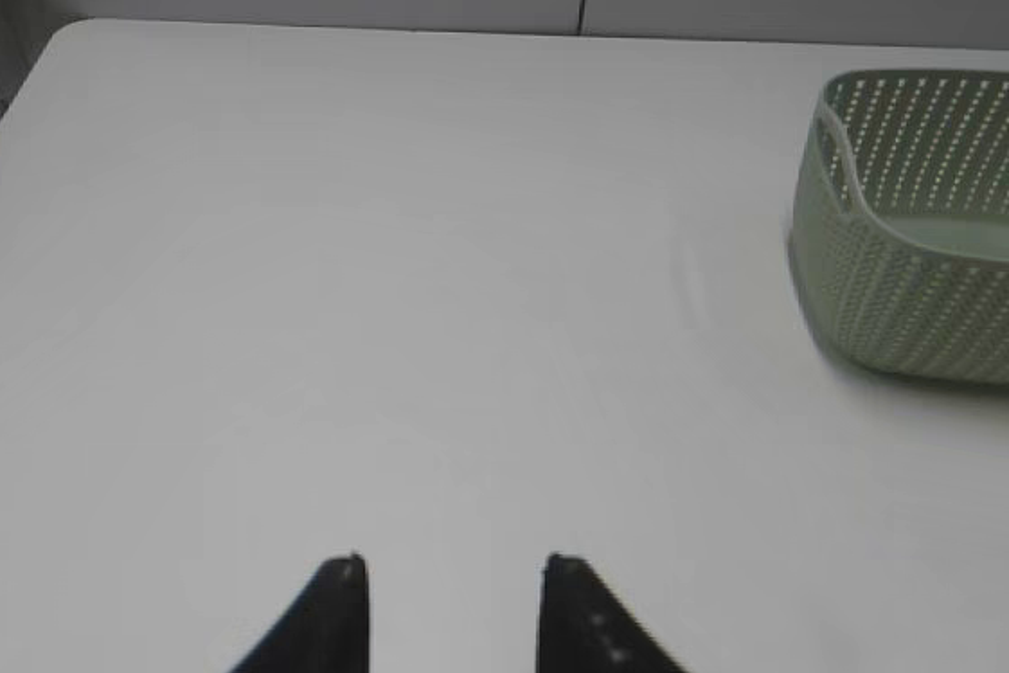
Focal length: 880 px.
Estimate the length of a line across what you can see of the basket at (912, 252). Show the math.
Real size ≈ 16.6 cm
Edges: (899, 71), (899, 376)
Apparent size = 376 - 71 = 305 px
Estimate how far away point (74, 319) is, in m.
0.468
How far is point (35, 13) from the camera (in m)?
0.680
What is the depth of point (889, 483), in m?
0.418
